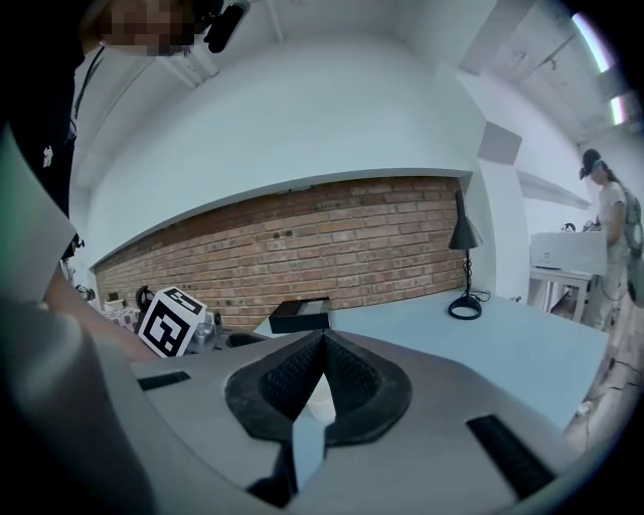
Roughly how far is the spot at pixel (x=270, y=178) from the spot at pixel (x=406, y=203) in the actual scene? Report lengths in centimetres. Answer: 72.3 cm
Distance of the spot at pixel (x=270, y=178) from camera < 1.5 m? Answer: yes
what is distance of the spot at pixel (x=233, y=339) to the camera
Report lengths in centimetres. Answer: 19.5 cm
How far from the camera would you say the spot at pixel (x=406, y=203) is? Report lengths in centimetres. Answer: 75.1 cm
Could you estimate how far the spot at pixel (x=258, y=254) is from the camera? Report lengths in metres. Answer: 0.817 m
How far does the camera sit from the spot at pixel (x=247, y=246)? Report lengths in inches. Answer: 32.3 in
